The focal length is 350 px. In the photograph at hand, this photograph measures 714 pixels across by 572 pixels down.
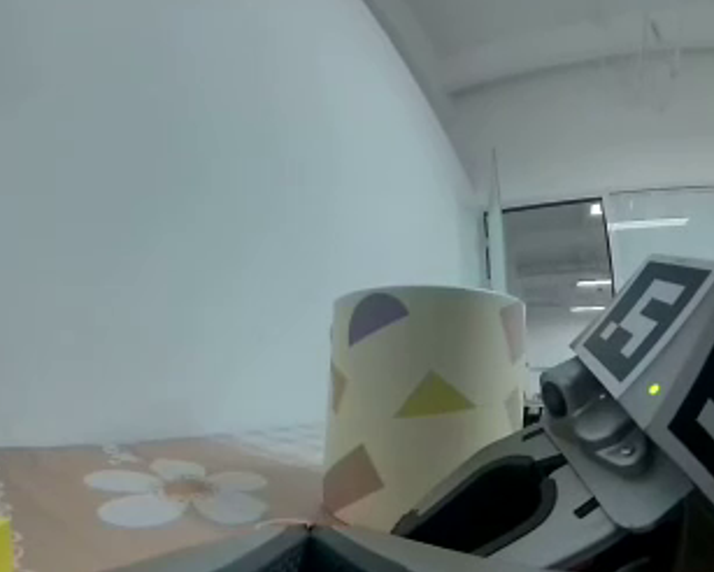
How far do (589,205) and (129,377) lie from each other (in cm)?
308.2

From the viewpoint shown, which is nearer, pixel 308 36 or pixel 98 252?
pixel 98 252

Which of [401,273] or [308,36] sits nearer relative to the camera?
[308,36]

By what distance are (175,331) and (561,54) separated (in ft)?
11.268

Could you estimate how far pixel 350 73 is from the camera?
3.711 ft

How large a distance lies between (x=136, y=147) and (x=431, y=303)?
19.39 inches

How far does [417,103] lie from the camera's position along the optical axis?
1769mm

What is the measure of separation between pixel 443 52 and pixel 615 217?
6.019 ft

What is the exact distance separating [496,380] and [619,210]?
2821 millimetres

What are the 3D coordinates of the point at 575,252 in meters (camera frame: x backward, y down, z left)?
(-2.567, -0.300, -1.692)

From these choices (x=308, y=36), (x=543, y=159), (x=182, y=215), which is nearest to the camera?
(x=182, y=215)

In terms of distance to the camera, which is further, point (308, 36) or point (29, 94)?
point (308, 36)

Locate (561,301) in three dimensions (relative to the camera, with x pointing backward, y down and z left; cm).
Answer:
(-258.8, 8.0, -159.6)

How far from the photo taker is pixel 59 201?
1.176 feet

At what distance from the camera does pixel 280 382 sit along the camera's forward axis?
673 mm

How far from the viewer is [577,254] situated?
2559 millimetres

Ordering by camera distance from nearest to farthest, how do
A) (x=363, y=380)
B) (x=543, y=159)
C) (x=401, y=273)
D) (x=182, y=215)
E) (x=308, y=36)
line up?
(x=363, y=380) < (x=182, y=215) < (x=308, y=36) < (x=401, y=273) < (x=543, y=159)

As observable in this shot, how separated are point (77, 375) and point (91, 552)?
298 mm

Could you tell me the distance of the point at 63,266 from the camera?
0.357 metres

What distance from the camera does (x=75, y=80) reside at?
38.1 centimetres

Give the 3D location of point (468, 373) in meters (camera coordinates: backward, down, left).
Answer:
(-0.238, 0.060, -0.079)

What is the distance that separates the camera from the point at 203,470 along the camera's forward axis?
1.047 ft

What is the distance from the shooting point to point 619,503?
9.5cm
